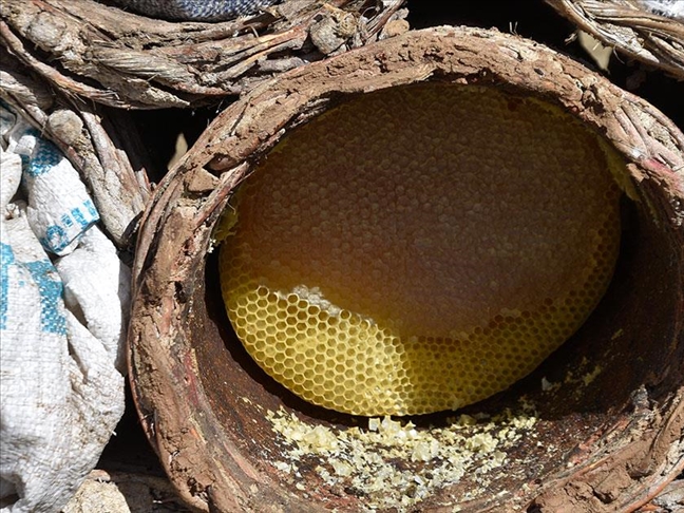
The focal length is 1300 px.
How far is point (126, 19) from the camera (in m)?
0.504
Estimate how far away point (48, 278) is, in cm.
51.2
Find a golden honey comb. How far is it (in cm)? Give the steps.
Position in the image: (419, 248)
Endpoints: (229, 315), (612, 178)
Apparent span = √((612 − 229)² + (315 − 178)²) = 407 px
Real span ≈ 18.5 cm
Distance = focal length × real span ÷ apparent span = 1300 × 18.5 ÷ 407 = 59.1 cm
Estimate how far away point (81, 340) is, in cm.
51.5
